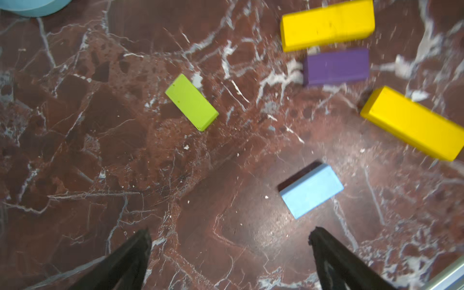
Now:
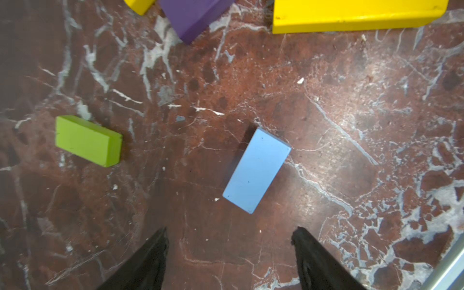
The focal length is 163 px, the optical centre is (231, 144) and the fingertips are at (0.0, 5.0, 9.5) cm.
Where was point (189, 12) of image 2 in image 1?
[325, 73]
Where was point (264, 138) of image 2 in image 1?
[330, 173]
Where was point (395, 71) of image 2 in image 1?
[415, 175]
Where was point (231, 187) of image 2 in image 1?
[292, 195]
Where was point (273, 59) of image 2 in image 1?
[352, 128]
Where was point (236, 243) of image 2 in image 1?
[264, 237]
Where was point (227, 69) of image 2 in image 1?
[321, 117]
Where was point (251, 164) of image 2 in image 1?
[313, 185]
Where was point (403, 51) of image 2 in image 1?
[423, 166]
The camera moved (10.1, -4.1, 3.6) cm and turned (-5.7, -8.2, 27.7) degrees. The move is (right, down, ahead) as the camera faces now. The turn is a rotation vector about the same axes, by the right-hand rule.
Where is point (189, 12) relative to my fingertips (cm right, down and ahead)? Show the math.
In image 1: (325, 73)
Lens distortion: small
Corrected for the turn = (325, 73) rotated by (5.7, 8.2, -27.7) degrees = (309, -2)
Disparity in x = 309 - 189 = 120 px
Pixels from centre = 309 - 231 = 78 px
Depth = (focal length × move right - pixels from centre × move ahead) / disparity = (163 × 10.1 - 78 × 3.6) / 120 = (1646.3 - 280.8) / 120 = 1365.5 / 120 = 11.4 cm
Right of the camera ≈ -2.9 cm
Down from the camera ≈ -8.7 cm
Offset = (right, down, depth) - fingertips = (-2.9, -8.7, 11.4) - (0.0, 5.0, 9.5) = (-2.9, -13.7, 1.9) cm
Between the fingers? no
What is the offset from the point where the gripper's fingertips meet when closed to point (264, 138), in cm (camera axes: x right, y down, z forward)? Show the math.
In image 1: (330, 173)
Lens distortion: small
Corrected for the turn = (330, 173) rotated by (5.7, 8.2, -27.7) degrees = (363, 99)
Disparity in x = 363 - 264 = 99 px
Pixels from centre = 363 - 231 = 132 px
Depth = (focal length × move right - pixels from centre × move ahead) / disparity = (163 × 10.1 - 132 × 3.6) / 99 = (1646.3 - 475.2) / 99 = 1171.1 / 99 = 11.8 cm
Right of the camera = (x - centre x) × depth / focal length = (264 - 231) × 11.8 / 163 = 2.4 cm
Down from the camera = (y - centre y) × depth / focal length = (138 - 144) × 11.8 / 163 = -0.4 cm
Offset = (right, down, depth) - fingertips = (2.4, -0.4, 11.8) - (0.0, 5.0, 9.5) = (2.4, -5.4, 2.3) cm
Between the fingers? no
